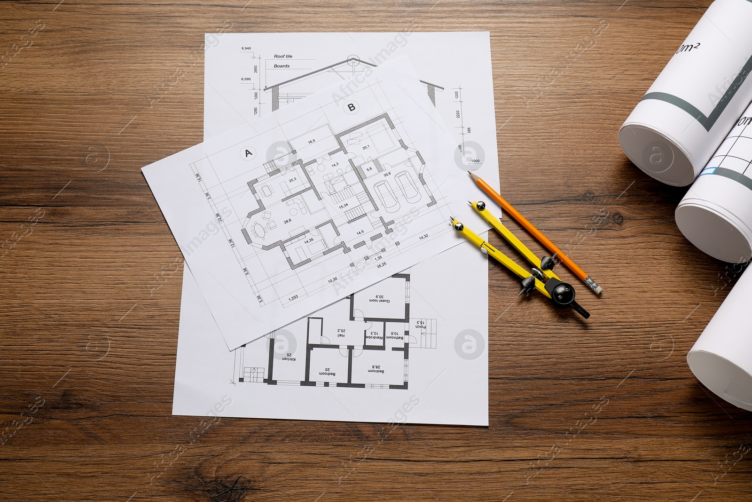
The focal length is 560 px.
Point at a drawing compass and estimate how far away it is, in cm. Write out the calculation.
Pixel: (527, 278)
Opposite edges: (452, 219), (589, 315)
Size in pixels = √((589 - 452)² + (315 - 219)²) = 167 px
Physical size ≈ 16.4 cm
Distance = focal length × physical size / size in pixels = 560 × 16.4 / 167 = 55.0 cm
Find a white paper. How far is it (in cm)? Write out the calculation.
Pixel: (312, 201)
Opposite edges: (186, 258), (450, 140)
Size in pixels = √((450 - 186)² + (258 - 140)²) = 289 px
Physical size ≈ 29.6 cm
Distance = focal length × physical size / size in pixels = 560 × 29.6 / 289 = 57.4 cm
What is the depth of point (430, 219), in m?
0.569
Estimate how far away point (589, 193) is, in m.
0.569
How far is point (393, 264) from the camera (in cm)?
56.1
